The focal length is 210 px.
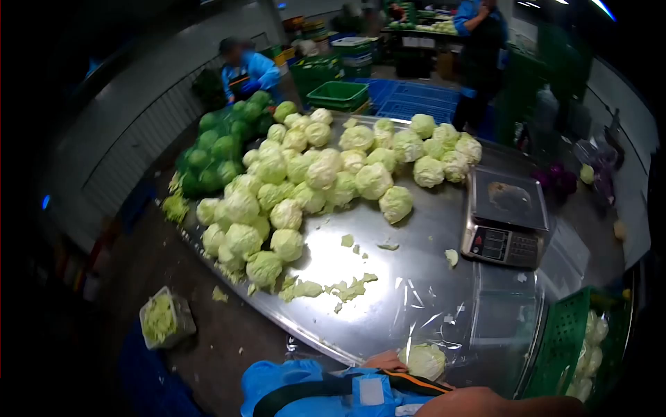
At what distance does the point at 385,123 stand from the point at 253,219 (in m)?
0.779

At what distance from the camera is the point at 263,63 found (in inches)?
58.52

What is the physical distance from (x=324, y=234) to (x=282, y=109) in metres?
0.960

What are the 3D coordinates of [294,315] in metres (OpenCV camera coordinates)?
(-0.154, 0.381, 0.637)

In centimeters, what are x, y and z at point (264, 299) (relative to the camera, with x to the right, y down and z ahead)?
(-27.4, 35.2, 68.4)

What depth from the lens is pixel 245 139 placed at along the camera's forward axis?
1.344 m

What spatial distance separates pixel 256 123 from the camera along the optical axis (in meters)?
1.326

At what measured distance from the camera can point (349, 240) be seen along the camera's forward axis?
30.41 inches

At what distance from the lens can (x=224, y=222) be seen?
27.96 inches

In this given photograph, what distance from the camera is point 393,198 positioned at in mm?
704

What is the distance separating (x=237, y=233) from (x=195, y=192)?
26.79 inches

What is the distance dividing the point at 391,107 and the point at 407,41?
357.9 centimetres

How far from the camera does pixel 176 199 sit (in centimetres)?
108.5

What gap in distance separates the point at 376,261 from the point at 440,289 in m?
0.242

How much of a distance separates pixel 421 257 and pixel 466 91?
1.748 m

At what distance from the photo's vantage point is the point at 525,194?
0.600 metres

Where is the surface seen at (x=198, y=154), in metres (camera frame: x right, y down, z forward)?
(-0.842, -0.282, 1.045)

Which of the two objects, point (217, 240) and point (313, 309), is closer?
point (313, 309)

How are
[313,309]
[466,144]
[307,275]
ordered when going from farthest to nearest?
[466,144], [307,275], [313,309]

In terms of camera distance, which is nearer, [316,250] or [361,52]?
[316,250]

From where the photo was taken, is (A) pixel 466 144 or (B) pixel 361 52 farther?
(B) pixel 361 52

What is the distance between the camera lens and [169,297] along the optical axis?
134.4 cm

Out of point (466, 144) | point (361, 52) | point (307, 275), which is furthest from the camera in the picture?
point (361, 52)
